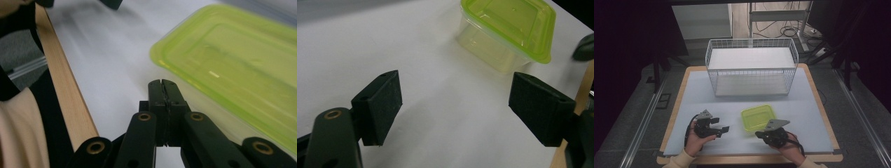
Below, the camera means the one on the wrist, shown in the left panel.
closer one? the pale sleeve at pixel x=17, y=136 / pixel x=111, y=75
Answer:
Closer: pixel x=111, y=75
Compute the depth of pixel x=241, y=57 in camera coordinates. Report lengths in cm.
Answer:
Maybe 19.1cm.
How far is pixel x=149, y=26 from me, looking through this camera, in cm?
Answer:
It's 23.4cm away.
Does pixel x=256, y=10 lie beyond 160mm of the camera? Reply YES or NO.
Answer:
YES.
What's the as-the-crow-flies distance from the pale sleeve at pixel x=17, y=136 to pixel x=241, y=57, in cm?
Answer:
33.6cm
